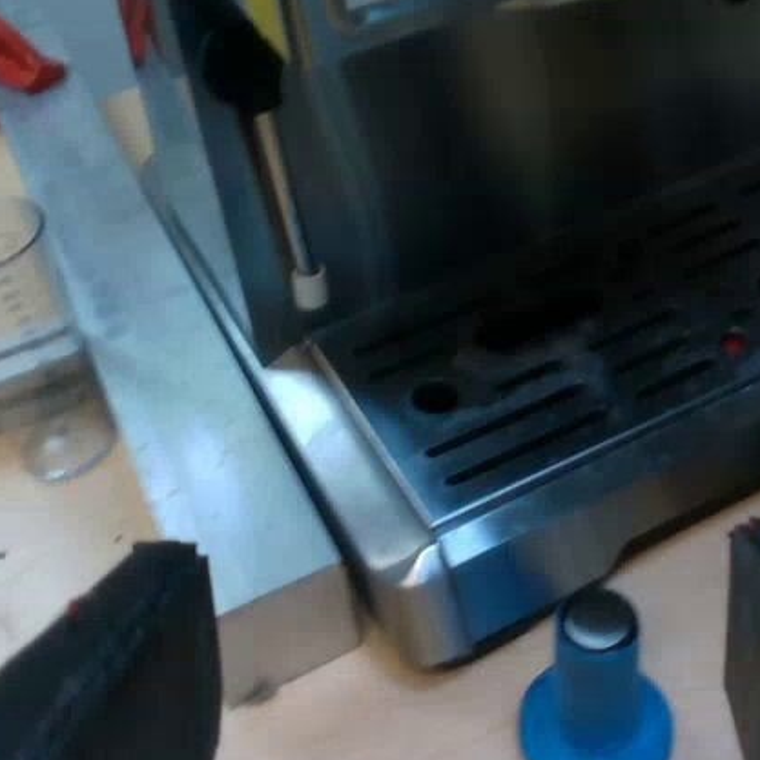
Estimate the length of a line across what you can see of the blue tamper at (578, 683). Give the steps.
True span ≈ 4.1 cm
Edge pixels: (531, 683), (653, 683)
Span in the image = 653 - 531 = 122 px
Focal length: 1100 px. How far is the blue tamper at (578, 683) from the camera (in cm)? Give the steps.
Distance = focal length · true span / span in the image = 1100 · 4.1 / 122 = 37.0 cm
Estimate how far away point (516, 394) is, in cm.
41.3
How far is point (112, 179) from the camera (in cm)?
55.3
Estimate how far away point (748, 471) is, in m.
0.41
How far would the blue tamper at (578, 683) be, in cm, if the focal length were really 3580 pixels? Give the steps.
Distance = focal length · true span / span in the image = 3580 · 4.1 / 122 = 120.3 cm
